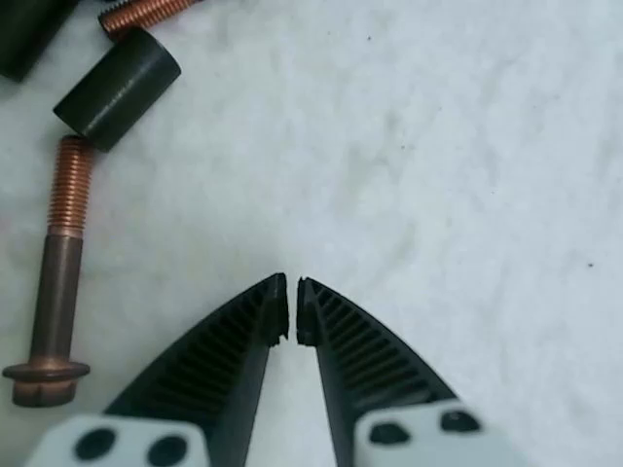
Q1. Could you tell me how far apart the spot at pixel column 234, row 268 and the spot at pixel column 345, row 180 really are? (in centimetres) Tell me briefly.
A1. roughly 4.6 centimeters

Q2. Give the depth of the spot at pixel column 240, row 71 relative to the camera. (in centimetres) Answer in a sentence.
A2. It's about 14.7 centimeters away.

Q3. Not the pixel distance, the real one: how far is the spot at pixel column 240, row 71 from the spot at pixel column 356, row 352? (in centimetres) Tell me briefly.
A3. 10.0 centimeters

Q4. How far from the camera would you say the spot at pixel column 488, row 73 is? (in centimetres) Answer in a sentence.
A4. The depth is 15.5 centimeters.

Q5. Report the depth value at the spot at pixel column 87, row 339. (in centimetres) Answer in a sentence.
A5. It's roughly 13.2 centimeters from the lens.

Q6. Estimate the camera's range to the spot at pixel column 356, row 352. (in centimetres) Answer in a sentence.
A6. I'd estimate 10.1 centimeters.

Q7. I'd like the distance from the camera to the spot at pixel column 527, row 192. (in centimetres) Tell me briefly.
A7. Around 15.1 centimeters.

